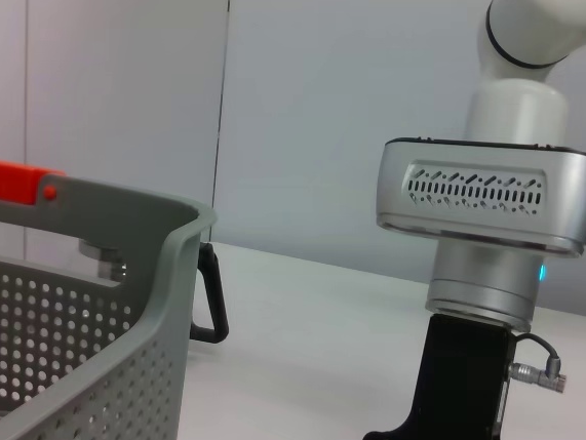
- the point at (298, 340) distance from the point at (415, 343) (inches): 5
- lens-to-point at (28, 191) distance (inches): 16
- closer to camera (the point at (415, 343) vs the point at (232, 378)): point at (232, 378)
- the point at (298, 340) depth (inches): 25
